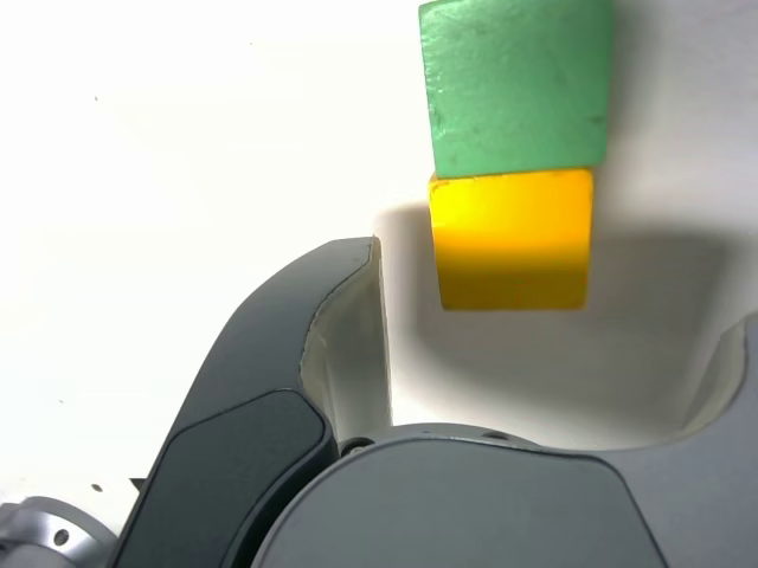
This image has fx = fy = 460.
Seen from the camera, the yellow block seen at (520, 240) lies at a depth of 0.120 meters.
